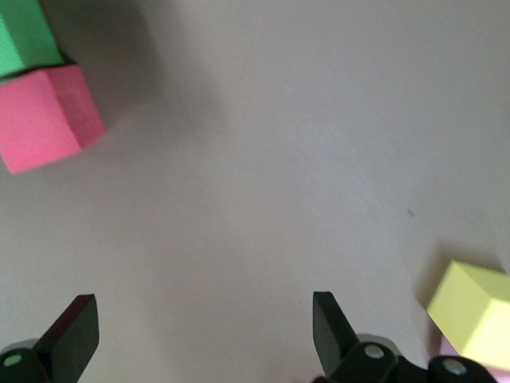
### If the image were rotated 180 degrees in its own plane, which side of the pink block at pixel (x=40, y=116) would the yellow block at pixel (x=480, y=307) be on, right or left?
Left

### In a mirrored, selfie-style preview of this shot, which way from the yellow block at pixel (x=480, y=307) is the pink block at pixel (x=40, y=116): left or right?
Right

